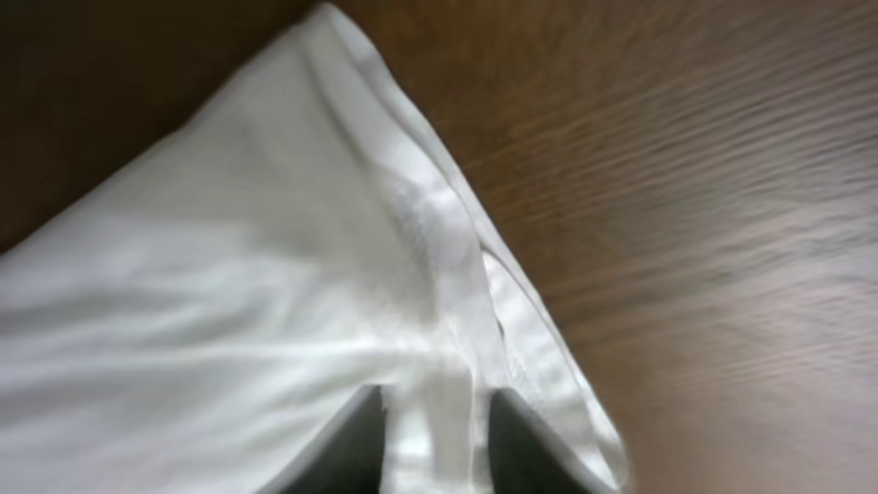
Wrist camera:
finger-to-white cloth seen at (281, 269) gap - 2.8 inches.
